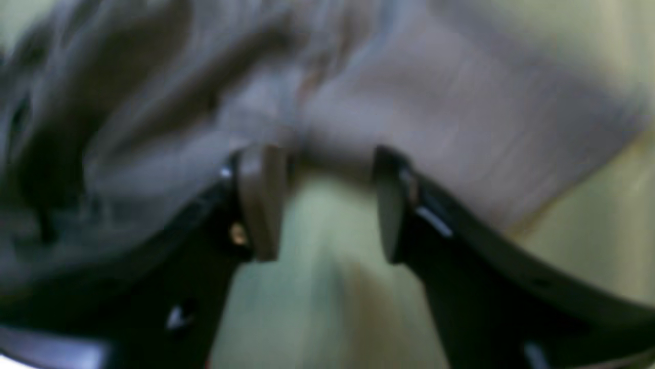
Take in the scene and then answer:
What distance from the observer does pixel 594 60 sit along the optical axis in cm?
16.1

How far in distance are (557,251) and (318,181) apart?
13.8 centimetres

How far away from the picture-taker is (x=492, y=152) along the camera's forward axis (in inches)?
6.49

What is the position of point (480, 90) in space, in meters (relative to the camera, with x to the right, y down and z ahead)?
(0.094, -0.058, 0.173)

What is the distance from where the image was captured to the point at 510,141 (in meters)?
0.16

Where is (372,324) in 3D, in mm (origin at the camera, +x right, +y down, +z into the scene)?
(25, 80, 160)

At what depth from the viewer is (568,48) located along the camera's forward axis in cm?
16.6

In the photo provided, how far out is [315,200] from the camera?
179mm

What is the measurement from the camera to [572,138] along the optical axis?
0.16m

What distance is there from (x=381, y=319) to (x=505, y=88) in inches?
6.13

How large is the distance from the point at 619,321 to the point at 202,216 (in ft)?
0.28

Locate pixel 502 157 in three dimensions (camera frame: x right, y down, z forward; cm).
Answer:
(10.1, -1.6, 16.3)

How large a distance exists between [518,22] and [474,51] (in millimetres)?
32

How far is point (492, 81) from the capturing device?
17.2cm

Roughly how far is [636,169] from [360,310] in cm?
16.7

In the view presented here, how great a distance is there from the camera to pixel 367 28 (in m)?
0.20

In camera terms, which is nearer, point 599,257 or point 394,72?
point 599,257

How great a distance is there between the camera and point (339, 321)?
0.16 meters

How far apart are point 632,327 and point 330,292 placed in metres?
0.14
